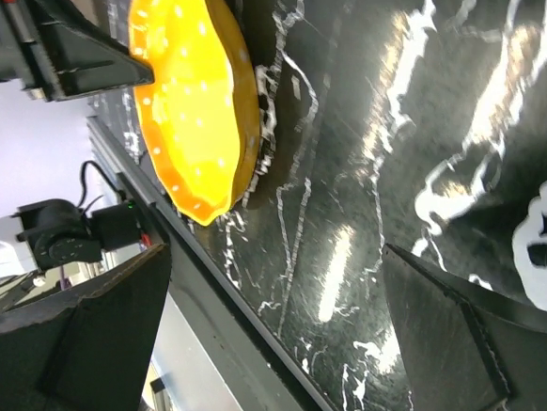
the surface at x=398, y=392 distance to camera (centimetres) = 20.1
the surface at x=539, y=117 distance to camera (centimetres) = 11.4
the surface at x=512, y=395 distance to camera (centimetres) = 6.6
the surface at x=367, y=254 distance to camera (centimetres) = 19.2
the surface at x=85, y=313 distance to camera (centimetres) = 8.5
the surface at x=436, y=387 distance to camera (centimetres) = 9.7
